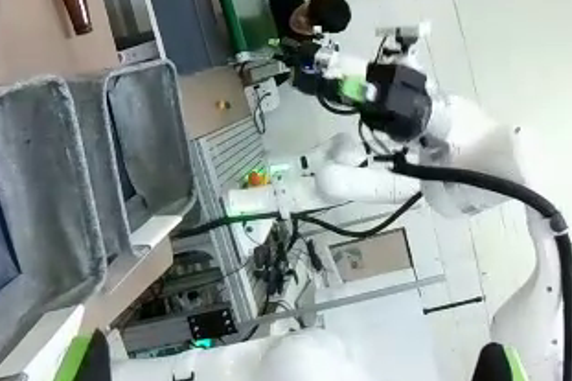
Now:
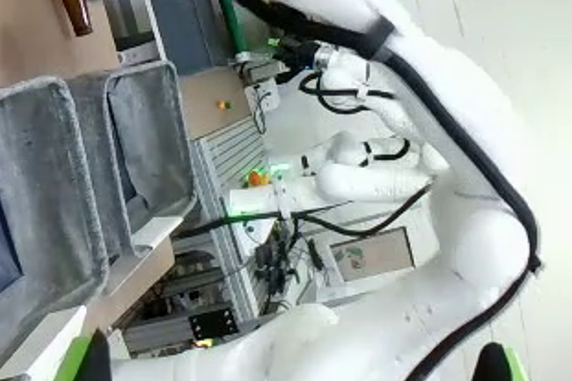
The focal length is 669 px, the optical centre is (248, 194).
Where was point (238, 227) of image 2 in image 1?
[237, 227]
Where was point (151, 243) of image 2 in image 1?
[150, 243]
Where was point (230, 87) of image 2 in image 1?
[230, 87]
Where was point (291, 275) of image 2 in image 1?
[290, 275]
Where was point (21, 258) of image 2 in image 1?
[19, 256]
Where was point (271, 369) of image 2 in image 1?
[271, 371]
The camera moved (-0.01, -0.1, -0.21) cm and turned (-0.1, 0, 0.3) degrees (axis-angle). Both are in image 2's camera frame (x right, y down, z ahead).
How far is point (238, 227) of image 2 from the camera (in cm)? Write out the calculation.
Same point in image 1: (237, 227)
Lens distortion: small
Corrected for the turn = (237, 227) rotated by (0.1, 0, -0.3) degrees = (237, 226)
Shift in x = 237 - 238 = -1 px, too small to triangulate
Estimated depth: about 210.0 cm
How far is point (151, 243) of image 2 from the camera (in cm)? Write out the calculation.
Same point in image 1: (150, 243)
Lens distortion: small
Corrected for the turn = (150, 243) rotated by (0.1, 0, -0.3) degrees = (150, 242)
Shift in x = 150 - 151 = -1 px, too small to triangulate
Estimated depth: about 81.5 cm
